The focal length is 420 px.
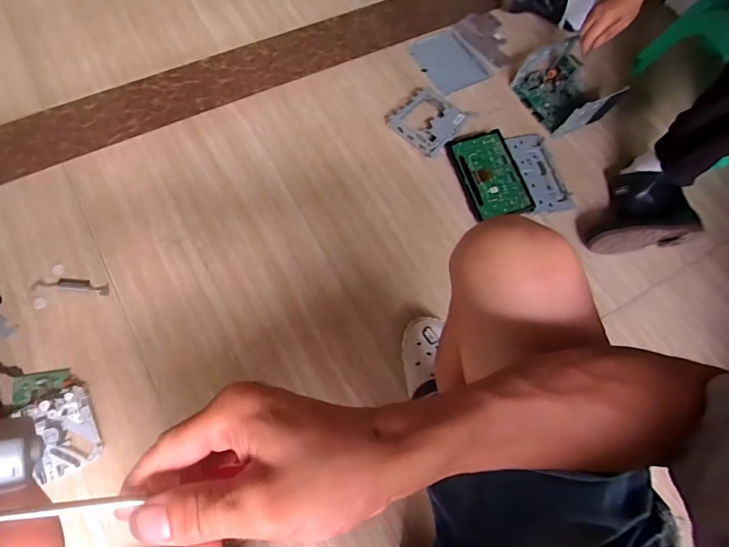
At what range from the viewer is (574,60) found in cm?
101.9

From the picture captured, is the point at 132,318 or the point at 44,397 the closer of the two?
the point at 44,397

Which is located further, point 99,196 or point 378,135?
point 378,135

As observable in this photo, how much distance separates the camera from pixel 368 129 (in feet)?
3.169

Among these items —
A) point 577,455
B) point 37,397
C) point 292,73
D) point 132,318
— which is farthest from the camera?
point 292,73

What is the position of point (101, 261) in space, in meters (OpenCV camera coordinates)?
(-0.505, -0.022, 0.756)

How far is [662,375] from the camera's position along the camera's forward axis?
30.4 centimetres

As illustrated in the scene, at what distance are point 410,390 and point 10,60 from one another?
1.104 metres

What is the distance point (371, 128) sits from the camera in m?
0.968

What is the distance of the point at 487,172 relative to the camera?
93.3cm

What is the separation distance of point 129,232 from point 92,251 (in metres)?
0.076

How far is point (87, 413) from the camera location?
0.639 meters

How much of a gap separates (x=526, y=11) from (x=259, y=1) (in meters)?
0.672

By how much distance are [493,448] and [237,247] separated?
683mm

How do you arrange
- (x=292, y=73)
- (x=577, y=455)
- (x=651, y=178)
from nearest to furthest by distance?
(x=577, y=455), (x=651, y=178), (x=292, y=73)

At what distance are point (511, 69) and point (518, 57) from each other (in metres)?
0.041

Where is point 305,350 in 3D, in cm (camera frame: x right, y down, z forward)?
(-11.2, 14.2, 76.9)

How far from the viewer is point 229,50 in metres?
0.986

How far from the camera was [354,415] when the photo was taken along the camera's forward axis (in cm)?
21.4

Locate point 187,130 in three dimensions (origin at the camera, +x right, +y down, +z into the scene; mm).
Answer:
(-388, -312, 884)

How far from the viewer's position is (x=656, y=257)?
0.935m

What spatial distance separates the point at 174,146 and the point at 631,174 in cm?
95.6

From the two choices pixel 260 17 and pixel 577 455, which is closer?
pixel 577 455
